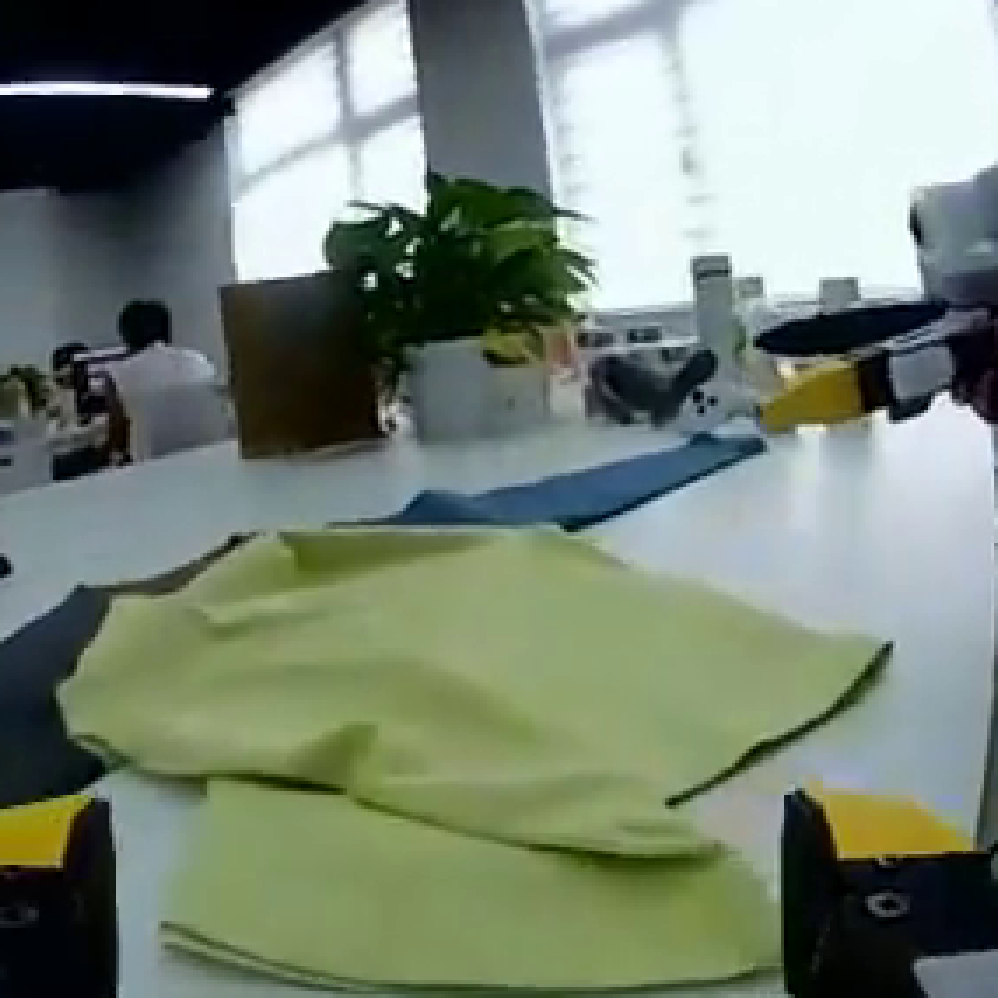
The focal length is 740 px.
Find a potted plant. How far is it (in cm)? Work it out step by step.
Location: (467, 278)
Endpoints: (367, 343), (585, 255)
Apparent span = sqrt((585 - 367)^2 + (343 - 255)^2) = 235 px
Actual span ≈ 31.6 cm
Distance = focal length * actual span / apparent span = 740 * 31.6 / 235 = 99.5 cm
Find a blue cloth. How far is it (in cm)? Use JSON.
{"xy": [576, 502], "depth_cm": 52.9}
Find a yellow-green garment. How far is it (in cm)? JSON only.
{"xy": [449, 730], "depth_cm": 21.4}
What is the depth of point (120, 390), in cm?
250.3
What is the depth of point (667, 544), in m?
0.41
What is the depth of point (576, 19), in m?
2.44
